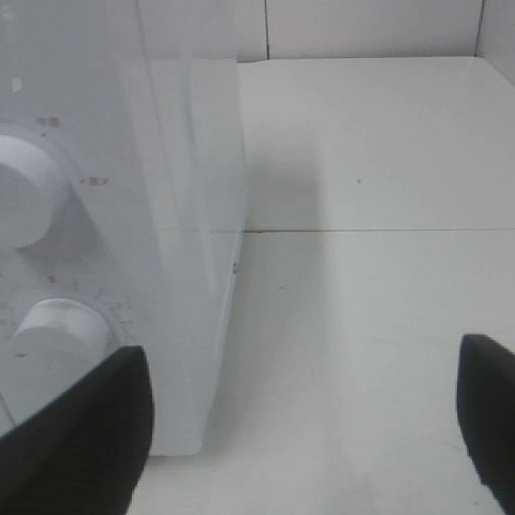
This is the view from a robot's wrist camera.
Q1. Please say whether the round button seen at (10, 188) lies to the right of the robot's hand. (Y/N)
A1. N.

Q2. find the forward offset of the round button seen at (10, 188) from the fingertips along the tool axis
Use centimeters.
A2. 7.7 centimeters.

